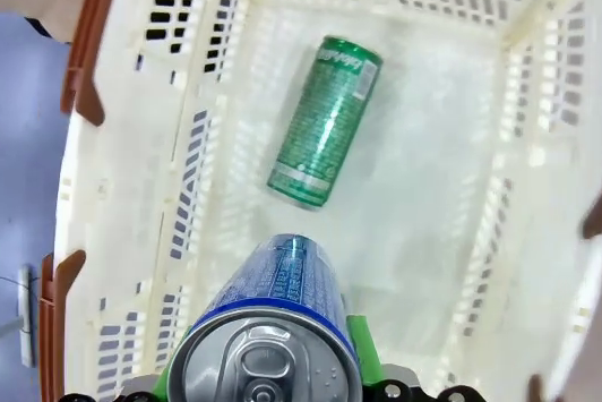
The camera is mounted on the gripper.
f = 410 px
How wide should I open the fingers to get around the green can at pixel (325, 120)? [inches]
1.9
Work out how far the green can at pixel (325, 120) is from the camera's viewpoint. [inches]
11.6
